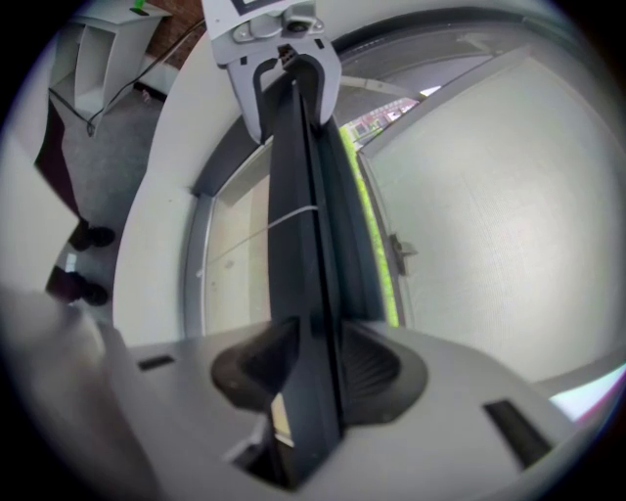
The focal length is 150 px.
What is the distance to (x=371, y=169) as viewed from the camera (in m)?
0.470

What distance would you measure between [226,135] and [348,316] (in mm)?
641

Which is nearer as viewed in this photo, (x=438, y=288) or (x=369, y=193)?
(x=438, y=288)

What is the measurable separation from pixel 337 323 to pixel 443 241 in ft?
1.146

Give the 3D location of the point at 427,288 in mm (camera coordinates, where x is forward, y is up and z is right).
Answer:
(310, -103, 280)

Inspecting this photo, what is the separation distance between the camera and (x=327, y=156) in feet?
0.484

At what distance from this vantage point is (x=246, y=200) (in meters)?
0.652

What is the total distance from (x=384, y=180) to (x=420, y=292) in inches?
14.09

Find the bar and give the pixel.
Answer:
(299,215)

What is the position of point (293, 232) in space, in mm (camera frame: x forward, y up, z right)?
(149, 15, -23)

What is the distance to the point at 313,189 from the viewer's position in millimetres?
142

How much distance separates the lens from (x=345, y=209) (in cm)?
12.9

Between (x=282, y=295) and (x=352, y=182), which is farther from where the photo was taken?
(x=282, y=295)

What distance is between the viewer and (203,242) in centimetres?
58.8

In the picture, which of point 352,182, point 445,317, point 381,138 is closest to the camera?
point 352,182

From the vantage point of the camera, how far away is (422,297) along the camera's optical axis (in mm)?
317

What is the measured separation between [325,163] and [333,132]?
46 mm

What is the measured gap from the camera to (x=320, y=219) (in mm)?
135
